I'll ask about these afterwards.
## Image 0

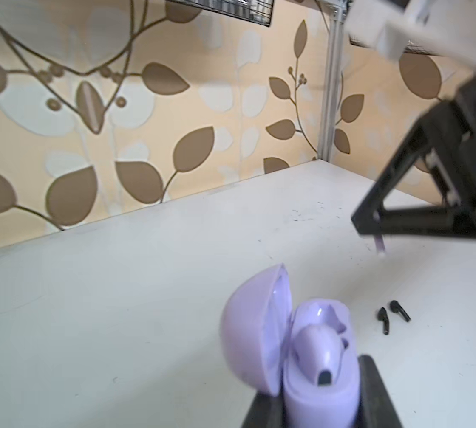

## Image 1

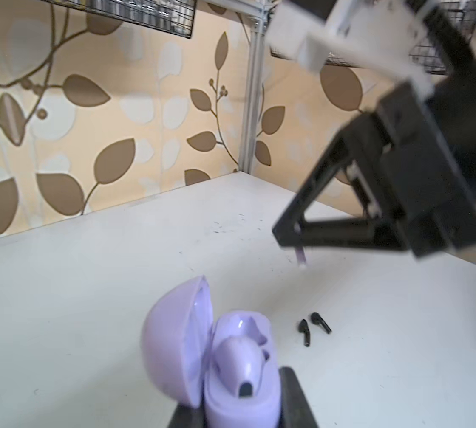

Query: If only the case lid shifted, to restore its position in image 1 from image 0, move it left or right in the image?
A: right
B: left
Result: B
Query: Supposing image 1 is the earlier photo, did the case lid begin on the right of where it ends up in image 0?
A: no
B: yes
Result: A
